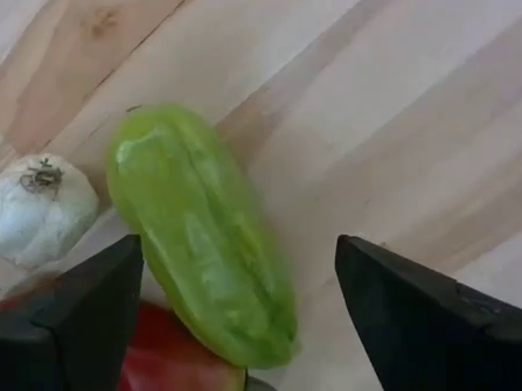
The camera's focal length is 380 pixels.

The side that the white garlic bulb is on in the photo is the left.
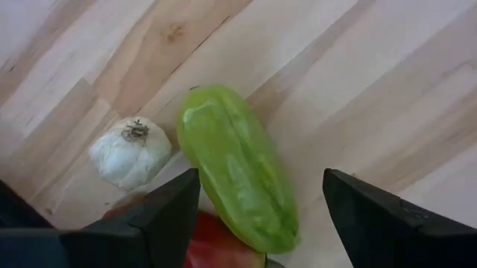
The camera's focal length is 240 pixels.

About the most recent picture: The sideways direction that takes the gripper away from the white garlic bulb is right.
